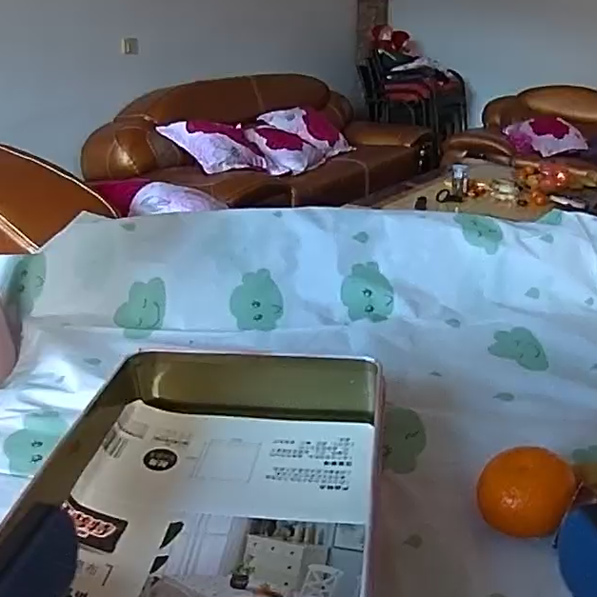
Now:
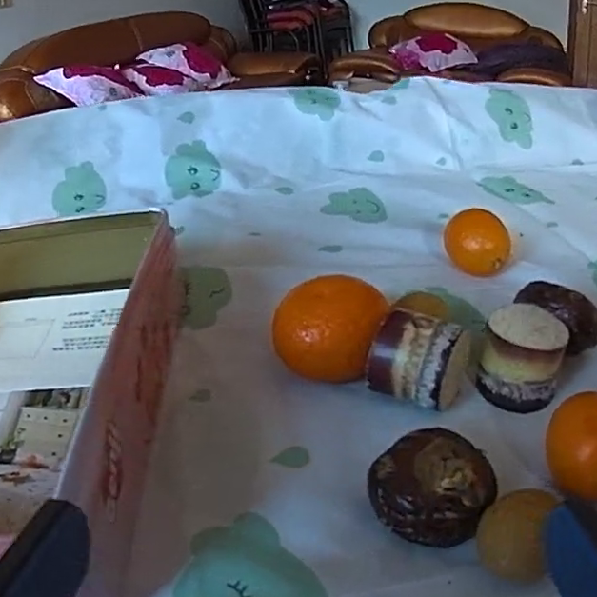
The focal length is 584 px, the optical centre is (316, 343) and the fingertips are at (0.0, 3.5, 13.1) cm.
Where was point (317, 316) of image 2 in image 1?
[522, 488]
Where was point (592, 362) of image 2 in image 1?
out of view
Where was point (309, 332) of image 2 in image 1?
[515, 500]
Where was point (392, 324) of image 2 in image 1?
[581, 499]
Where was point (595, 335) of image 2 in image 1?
out of view
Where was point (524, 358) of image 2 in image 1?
out of view
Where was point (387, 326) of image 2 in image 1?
[576, 500]
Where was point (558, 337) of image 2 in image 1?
out of view
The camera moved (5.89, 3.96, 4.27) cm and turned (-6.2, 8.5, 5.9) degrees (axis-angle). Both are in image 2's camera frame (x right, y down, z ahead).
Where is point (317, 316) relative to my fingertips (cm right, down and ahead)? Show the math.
Same point in image 1: (522, 488)
Lens distortion: too large to triangulate
Estimated depth ~ 21.8 cm
Right of the camera = (x - centre x) * depth / focal length = (317 - 316) * 21.8 / 584 = 0.0 cm
Down from the camera = (y - centre y) * depth / focal length = (316 - 343) * 21.8 / 584 = -1.0 cm
Offset = (right, down, depth) - fingertips = (0.0, -1.0, 21.8) - (0.0, 3.5, 13.1) = (0.0, -4.5, 8.7) cm
Would closing now pinch that exact spot? no
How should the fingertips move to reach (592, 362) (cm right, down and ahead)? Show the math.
Same point in image 1: out of view, so can't triangulate
Estimated depth ~ 23.7 cm
Right of the camera ~ 12.2 cm
Down from the camera ~ 0.8 cm
Offset = (right, down, depth) - fingertips = (12.2, 0.8, 23.7) - (0.0, 3.5, 13.1) = (12.2, -2.7, 10.6) cm
Would closing now pinch that exact spot? no
